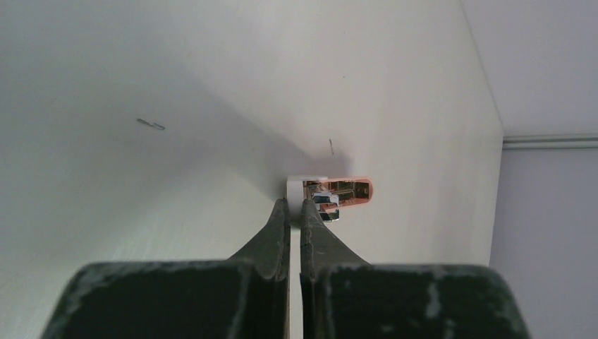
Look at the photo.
Operator: Need depth of the spot at pixel [277, 138] from the camera.
1: 7.7 inches
2: 12.2 inches
3: 19.4 inches
Robot: 1
Operator: How far into the scene is the spot at pixel [561, 276], counting from the camera?
1: 15.5 inches
2: 9.5 inches
3: 25.3 inches
Robot: 3
Operator: What is the depth value of the spot at pixel [278, 141]?
1: 5.5 inches
2: 7.7 inches
Robot: 2
Operator: distance the spot at pixel [278, 141] and the spot at pixel [224, 219]
1: 2.4 inches
2: 1.4 inches
Robot: 1
